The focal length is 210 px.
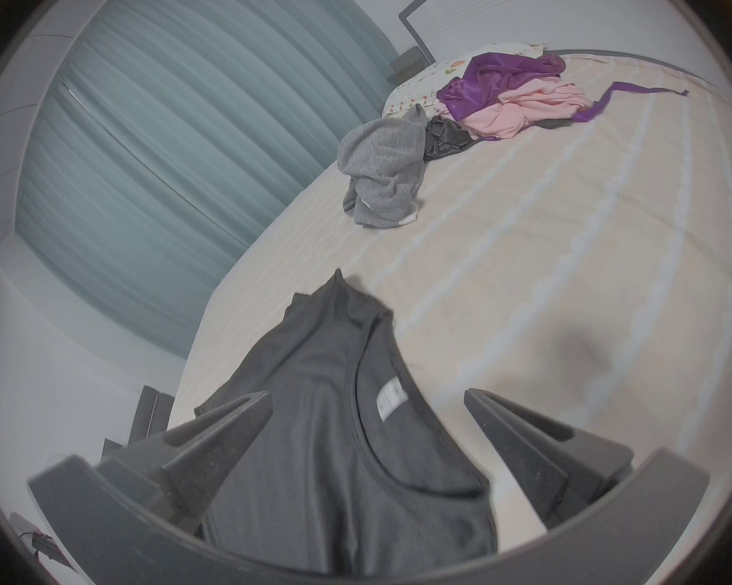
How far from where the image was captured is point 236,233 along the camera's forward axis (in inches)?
52.94

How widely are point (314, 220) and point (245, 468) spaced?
57.1 centimetres

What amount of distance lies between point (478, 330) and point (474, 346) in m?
0.01

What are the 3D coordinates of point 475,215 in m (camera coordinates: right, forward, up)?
(0.125, 0.219, 0.088)

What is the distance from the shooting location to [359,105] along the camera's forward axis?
1085mm

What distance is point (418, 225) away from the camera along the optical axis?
270mm

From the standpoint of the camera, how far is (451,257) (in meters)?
0.21

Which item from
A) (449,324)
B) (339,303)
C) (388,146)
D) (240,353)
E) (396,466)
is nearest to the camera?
(396,466)

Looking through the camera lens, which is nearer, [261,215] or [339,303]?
[339,303]

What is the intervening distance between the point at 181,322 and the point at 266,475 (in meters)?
2.19

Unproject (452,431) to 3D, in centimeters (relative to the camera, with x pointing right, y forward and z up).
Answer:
(6.1, 12.7, -9.7)

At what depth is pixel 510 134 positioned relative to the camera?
0.805ft

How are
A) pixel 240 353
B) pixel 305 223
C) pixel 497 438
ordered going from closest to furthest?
pixel 497 438 → pixel 240 353 → pixel 305 223

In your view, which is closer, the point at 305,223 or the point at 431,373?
the point at 431,373

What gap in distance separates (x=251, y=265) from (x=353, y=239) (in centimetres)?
63.6

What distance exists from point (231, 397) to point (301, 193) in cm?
98.2

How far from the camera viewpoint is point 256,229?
138.1 centimetres

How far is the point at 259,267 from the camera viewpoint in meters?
0.69

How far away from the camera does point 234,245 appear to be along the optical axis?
139.2cm

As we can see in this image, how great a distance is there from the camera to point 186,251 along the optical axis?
4.200 ft

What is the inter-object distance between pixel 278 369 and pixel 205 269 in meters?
1.65

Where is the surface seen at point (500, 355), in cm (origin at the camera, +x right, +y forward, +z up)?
(9.8, 13.5, -4.5)
